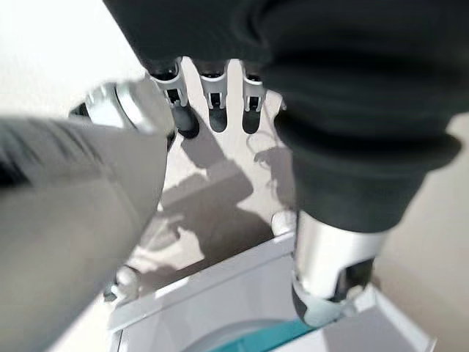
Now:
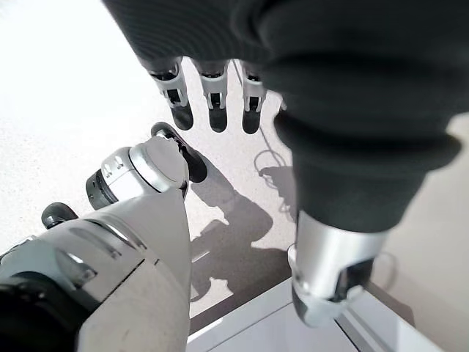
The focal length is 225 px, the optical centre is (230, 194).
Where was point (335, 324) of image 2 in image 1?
hidden
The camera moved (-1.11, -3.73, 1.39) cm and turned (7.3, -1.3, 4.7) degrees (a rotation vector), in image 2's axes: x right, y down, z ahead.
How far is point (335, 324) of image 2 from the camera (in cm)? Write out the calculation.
Match in image 1: hidden, so can't triangulate
Depth ≈ 51.8 cm
